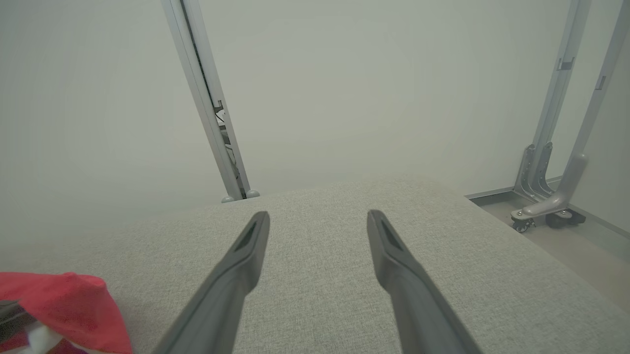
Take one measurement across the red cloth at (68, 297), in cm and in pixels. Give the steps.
Actual size ≈ 3.8 cm
Endpoints: (62, 335), (72, 273)
Size in the image = sqrt((72 - 62)^2 + (335 - 273)^2) = 63 px
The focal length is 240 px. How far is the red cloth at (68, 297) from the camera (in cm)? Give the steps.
Depth = focal length * actual size / size in the image = 240 * 3.8 / 63 = 14.5 cm
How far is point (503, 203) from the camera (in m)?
0.91
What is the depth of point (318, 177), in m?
0.75
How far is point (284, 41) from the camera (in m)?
0.57
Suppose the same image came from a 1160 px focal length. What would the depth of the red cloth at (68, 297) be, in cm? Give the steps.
Depth = focal length * actual size / size in the image = 1160 * 3.8 / 63 = 70.0 cm
